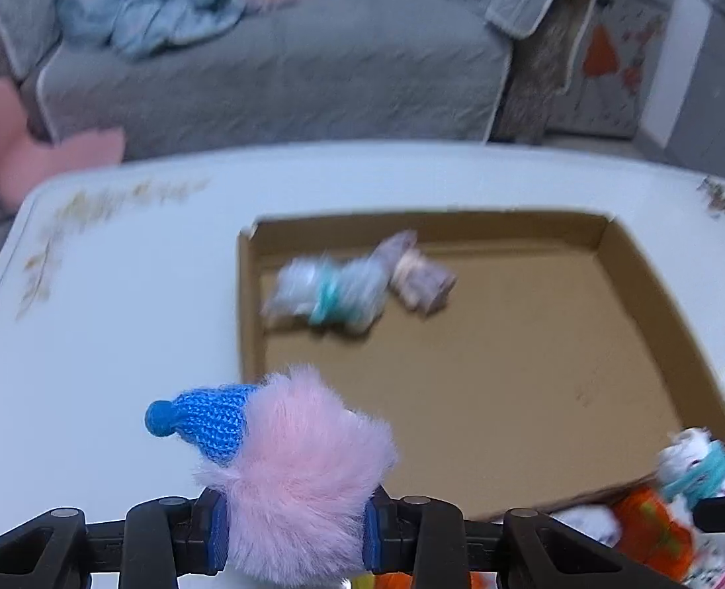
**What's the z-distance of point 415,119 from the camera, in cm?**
~120.6cm

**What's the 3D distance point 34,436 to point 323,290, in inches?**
~9.0in

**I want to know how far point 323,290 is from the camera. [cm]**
~31.7cm

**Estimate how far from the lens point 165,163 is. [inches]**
~19.5in

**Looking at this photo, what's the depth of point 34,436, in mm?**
~273mm

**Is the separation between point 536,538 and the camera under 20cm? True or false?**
True

